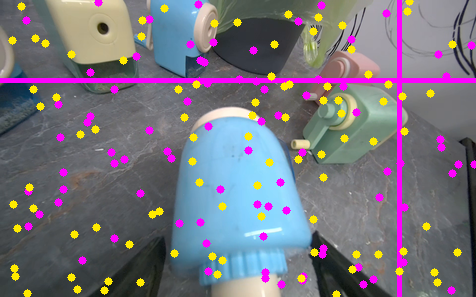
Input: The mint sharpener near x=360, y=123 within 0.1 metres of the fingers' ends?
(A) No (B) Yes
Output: (A) No
